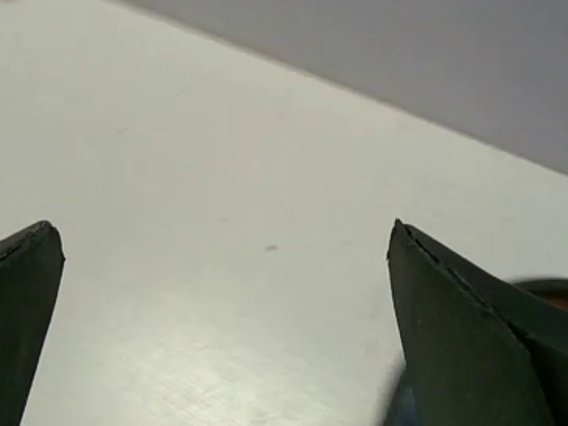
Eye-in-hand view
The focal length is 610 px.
How far does the camera sit from the surface at (89, 78)?
=> From the viewpoint of this photo, the surface at (89, 78) is 67.1 centimetres away.
Estimate the real-world distance between the surface at (235, 104) and the surface at (279, 307).
=> Going straight from the surface at (235, 104) to the surface at (279, 307) covers 23.5 centimetres.
Could you estimate how far the surface at (279, 307) is from the camera?
=> Seen from the camera, the surface at (279, 307) lies at a depth of 55.9 centimetres.
How big is the depth gap between the surface at (235, 104) and the surface at (210, 380)?
=> The front-to-back separation from the surface at (210, 380) back to the surface at (235, 104) is 14.3 centimetres.
Give an estimate of the distance between the surface at (170, 305) and the surface at (103, 310).
=> The Euclidean distance from the surface at (170, 305) to the surface at (103, 310) measures 6.0 centimetres.
the surface at (170, 305) further than 76 centimetres from cam
(yes/no)
=> no
